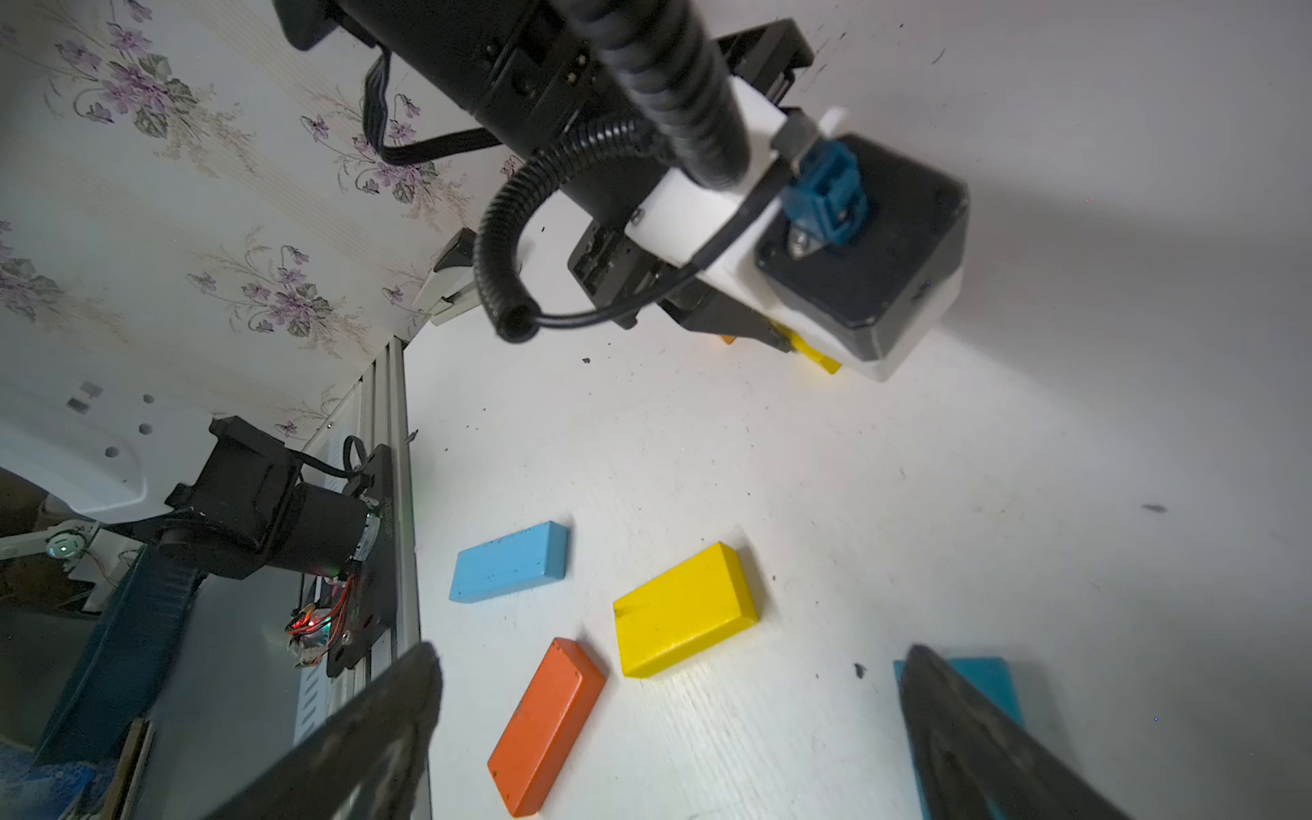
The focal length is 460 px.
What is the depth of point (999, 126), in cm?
21.5
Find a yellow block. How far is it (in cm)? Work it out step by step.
Location: (685, 610)
Edge pixels: (618, 643), (744, 579)
Span in pixels = sqrt((744 - 618)^2 + (643 - 579)^2) = 141 px
True span ≈ 6.2 cm
Depth = focal length * true span / span in pixels = 460 * 6.2 / 141 = 20.2 cm
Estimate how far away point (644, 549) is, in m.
0.231
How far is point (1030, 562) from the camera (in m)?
0.143
